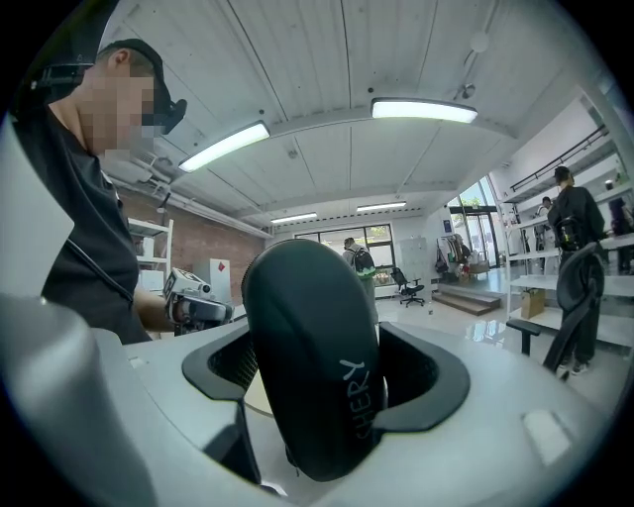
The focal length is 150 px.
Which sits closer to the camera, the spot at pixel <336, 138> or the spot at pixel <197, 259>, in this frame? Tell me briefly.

Should be the spot at pixel <336, 138>.

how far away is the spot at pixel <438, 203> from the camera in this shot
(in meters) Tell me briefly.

About 3.68 meters.

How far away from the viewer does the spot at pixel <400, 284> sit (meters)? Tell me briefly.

Somewhere near 3.94 meters.

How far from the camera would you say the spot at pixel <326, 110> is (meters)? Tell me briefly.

1.33 meters, roughly.

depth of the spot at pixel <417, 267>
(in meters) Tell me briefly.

About 4.17 meters.

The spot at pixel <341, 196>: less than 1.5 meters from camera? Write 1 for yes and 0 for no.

0

